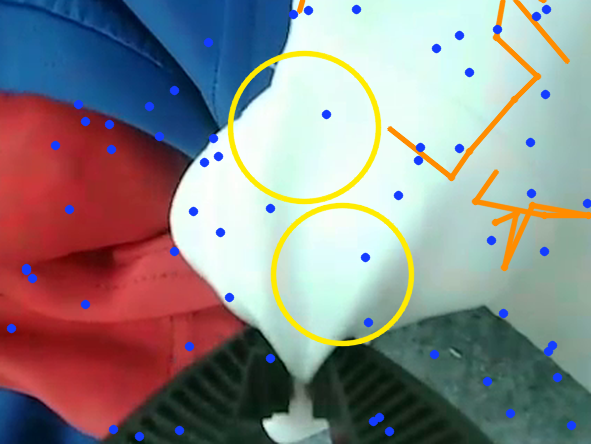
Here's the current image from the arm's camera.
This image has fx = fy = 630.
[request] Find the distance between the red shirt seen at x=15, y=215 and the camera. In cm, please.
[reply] I'd estimate 14.3 cm.
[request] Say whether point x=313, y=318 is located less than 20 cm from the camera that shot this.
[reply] Yes
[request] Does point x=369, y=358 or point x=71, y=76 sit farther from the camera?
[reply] Point x=71, y=76, it's more distant.
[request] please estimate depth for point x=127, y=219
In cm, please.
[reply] The camera is 15.5 cm from point x=127, y=219.
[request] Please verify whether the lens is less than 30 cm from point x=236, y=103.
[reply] Yes
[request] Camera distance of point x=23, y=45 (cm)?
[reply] It's roughly 13.5 cm from the lens.
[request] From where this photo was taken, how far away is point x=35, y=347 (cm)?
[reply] Estimated at 15.5 cm.
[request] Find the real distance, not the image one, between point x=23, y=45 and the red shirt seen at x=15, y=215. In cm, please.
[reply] Somewhere around 3.6 cm.
